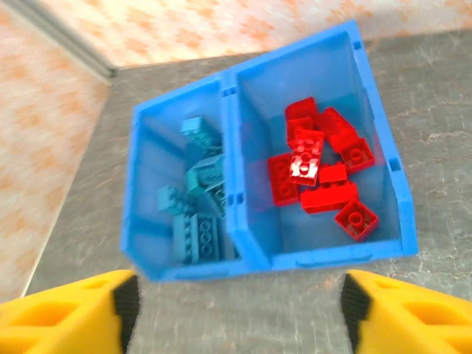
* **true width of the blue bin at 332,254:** 30.4 cm
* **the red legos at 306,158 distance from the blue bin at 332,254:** 11.5 cm
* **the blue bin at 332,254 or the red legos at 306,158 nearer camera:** The blue bin
